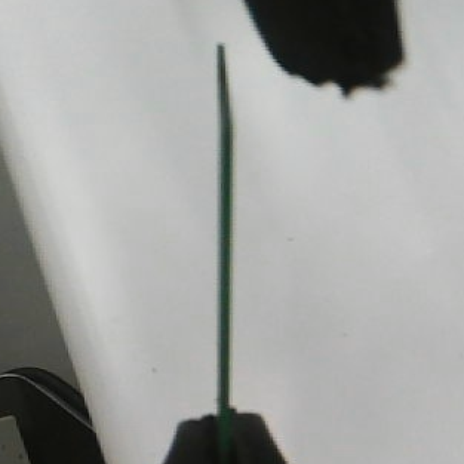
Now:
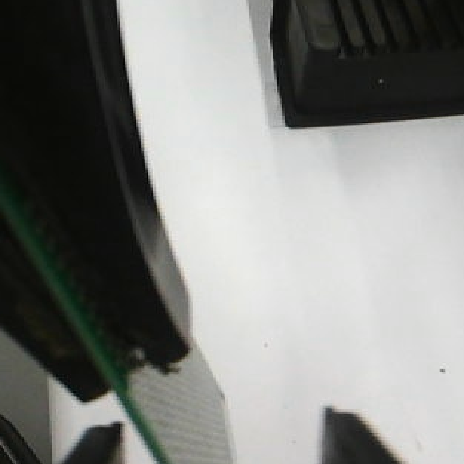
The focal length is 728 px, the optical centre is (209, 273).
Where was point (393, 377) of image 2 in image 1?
[440, 236]
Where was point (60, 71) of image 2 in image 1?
moved
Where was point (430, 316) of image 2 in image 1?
out of view
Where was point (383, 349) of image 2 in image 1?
[421, 209]
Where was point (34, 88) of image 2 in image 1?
moved
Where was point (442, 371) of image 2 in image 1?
out of view
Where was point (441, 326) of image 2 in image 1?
out of view
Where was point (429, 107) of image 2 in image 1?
out of view
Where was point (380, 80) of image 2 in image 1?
out of view
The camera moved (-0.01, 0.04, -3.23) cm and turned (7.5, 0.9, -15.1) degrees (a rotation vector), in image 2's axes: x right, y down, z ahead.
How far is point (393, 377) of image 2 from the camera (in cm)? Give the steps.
Match in image 1: (440, 236)
Lens distortion: small
Corrected for the turn = (440, 236) rotated by (-7.5, -0.9, 15.1) degrees = (418, 391)
Parallax in x = 418 - 393 = 25 px
Pixels from centre = 418 - 209 = 209 px
Depth = (focal length * move right - pixels from centre * move ahead) / parallax = (728 * (-0.01) - 209 * (-3.23)) / 25 = (-7.28 - (-675.07)) / 25 = 667.79 / 25 = 26.7 cm
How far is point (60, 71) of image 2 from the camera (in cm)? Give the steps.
Match in image 1: it moved, so can't triangulate
Estimated depth ≈ 7.3 cm
